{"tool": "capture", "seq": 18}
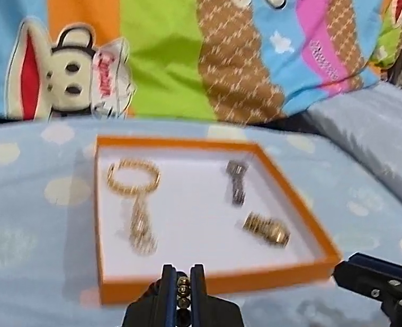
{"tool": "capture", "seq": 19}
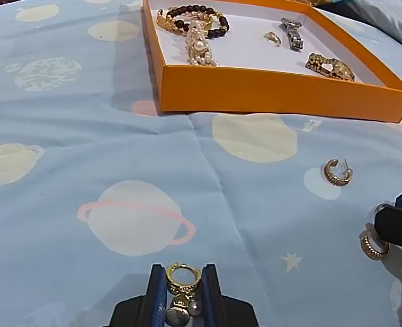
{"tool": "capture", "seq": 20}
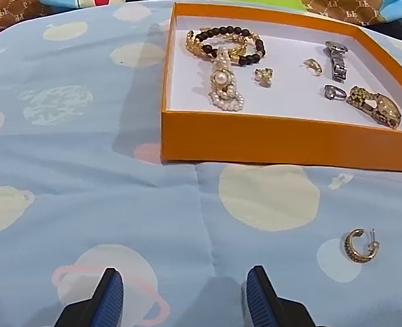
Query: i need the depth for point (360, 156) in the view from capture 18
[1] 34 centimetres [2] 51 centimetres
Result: [2] 51 centimetres
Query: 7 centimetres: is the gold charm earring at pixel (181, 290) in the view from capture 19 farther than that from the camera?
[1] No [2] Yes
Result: [2] Yes
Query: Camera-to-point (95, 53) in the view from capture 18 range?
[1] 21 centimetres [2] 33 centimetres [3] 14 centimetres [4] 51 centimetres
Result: [4] 51 centimetres
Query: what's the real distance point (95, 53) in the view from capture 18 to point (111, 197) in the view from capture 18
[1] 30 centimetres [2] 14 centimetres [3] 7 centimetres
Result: [1] 30 centimetres
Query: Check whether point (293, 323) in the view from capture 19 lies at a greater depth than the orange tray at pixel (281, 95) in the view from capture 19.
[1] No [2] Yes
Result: [1] No
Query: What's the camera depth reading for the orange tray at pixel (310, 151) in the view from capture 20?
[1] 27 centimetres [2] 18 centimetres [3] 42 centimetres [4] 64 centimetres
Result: [2] 18 centimetres
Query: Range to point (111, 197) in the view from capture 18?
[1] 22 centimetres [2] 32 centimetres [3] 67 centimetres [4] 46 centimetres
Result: [2] 32 centimetres
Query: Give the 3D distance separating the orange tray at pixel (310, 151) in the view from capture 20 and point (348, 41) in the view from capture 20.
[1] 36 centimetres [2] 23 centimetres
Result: [2] 23 centimetres
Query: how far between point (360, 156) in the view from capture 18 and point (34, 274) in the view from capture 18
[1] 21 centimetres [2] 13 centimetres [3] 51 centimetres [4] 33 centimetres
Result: [3] 51 centimetres
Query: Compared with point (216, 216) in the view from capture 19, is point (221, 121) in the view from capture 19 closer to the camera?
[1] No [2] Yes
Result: [1] No
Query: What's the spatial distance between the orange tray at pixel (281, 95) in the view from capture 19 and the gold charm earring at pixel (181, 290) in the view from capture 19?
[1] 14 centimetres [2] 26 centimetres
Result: [1] 14 centimetres
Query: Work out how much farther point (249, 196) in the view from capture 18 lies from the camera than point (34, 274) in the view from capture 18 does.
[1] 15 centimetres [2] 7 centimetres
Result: [1] 15 centimetres
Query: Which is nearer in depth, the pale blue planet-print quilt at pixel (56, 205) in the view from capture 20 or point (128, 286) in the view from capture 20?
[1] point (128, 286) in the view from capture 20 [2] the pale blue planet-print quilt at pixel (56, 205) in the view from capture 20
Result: [1] point (128, 286) in the view from capture 20
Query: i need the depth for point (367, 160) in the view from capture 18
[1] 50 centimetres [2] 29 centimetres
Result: [1] 50 centimetres
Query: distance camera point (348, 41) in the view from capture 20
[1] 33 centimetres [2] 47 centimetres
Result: [1] 33 centimetres
